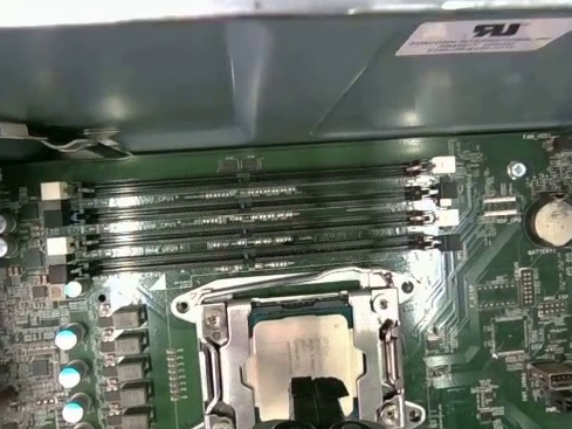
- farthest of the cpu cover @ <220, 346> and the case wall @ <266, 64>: cpu cover
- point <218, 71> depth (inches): 4.2
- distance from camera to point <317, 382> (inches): 6.1
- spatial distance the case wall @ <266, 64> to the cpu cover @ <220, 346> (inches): 5.0
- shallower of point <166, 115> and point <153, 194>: point <166, 115>
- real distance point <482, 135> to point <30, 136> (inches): 6.7
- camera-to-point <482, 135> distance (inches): 7.6
